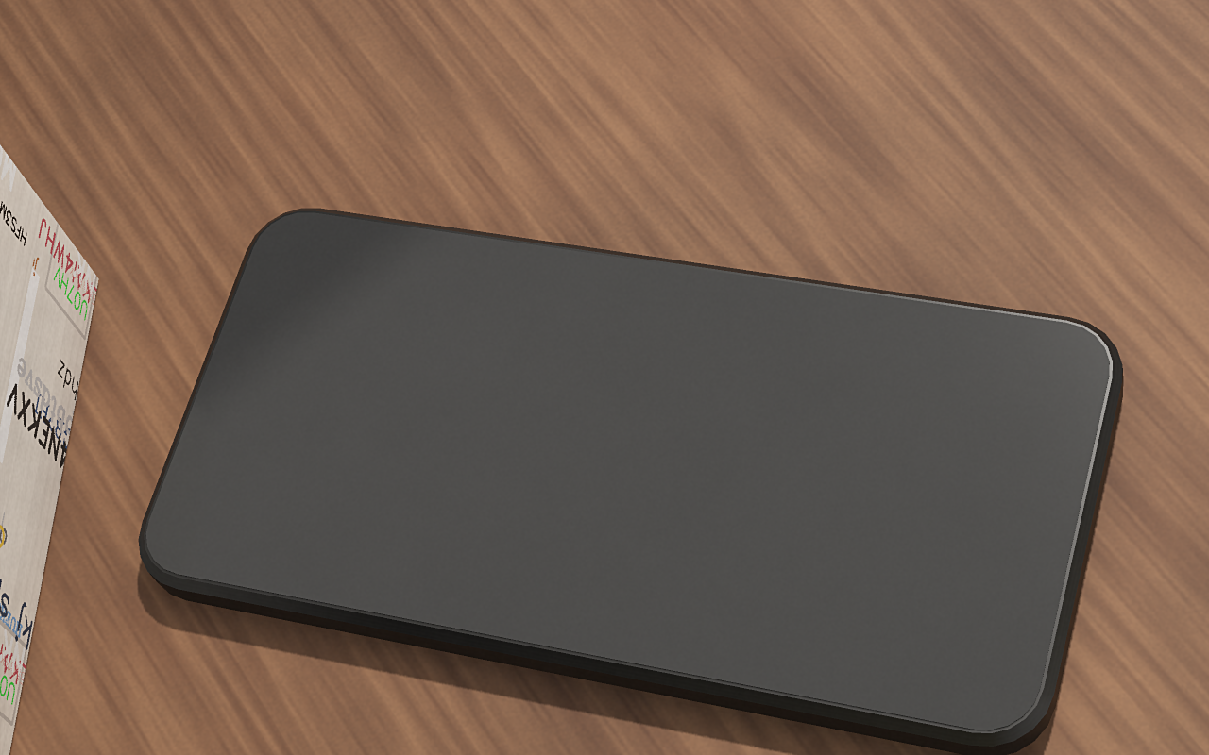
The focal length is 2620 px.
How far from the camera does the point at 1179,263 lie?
43.4 cm

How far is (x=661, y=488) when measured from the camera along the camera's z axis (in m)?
0.424

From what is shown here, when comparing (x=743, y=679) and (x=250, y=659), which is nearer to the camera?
(x=743, y=679)

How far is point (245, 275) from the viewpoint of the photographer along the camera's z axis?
1.511ft

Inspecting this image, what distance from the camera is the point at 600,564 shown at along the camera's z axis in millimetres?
420

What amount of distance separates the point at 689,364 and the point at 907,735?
74mm

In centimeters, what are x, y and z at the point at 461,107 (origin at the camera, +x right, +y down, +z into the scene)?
(-2.6, -4.9, 47.9)

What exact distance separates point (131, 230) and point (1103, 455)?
183mm

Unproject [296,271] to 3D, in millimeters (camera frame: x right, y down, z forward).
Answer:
(-54, -19, 459)

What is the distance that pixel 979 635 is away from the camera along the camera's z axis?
401 mm

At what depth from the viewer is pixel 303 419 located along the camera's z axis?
17.49 inches

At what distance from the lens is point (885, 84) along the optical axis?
0.462m

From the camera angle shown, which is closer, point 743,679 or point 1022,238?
point 743,679

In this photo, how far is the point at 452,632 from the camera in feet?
1.378

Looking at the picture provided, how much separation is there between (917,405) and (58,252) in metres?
0.153

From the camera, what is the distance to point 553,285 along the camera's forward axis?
17.59 inches

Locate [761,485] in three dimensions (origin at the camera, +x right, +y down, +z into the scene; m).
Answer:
(0.025, 0.017, 0.421)

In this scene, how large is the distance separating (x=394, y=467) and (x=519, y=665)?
41 mm

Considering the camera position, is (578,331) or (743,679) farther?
(578,331)

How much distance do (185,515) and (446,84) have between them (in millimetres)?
97

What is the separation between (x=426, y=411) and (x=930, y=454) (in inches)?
3.36
